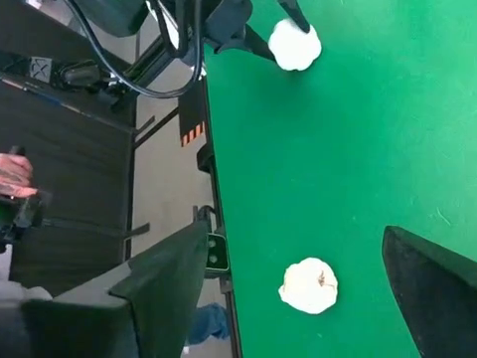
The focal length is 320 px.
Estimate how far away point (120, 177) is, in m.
2.341
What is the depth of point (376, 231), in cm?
27.9
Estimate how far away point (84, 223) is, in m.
1.992
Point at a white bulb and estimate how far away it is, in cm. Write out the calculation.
Position in the image: (294, 45)
Endpoints: (282, 20), (307, 67)
Apparent size = sqrt((307 - 282)^2 + (67 - 20)^2) = 53 px
Actual size ≈ 5.9 cm
Distance from the camera = focal length * actual size / apparent size = 320 * 5.9 / 53 = 35.6 cm
